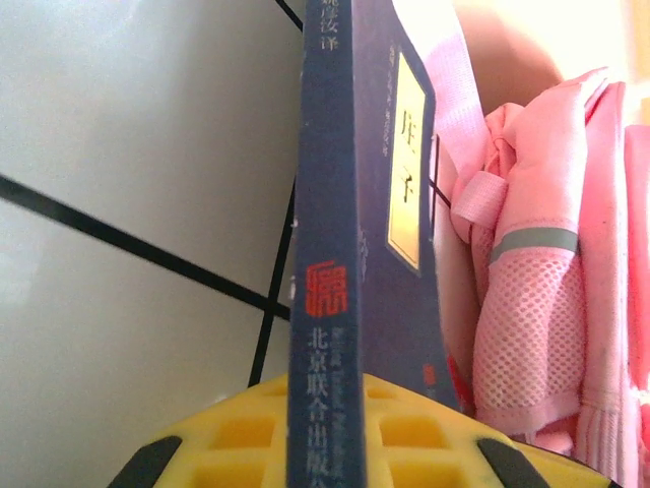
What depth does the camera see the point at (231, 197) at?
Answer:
The depth is 0.108 m.
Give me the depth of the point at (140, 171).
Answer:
0.089 m or so.
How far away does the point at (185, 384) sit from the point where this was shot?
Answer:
It's roughly 0.090 m from the lens.
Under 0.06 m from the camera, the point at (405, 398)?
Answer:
No
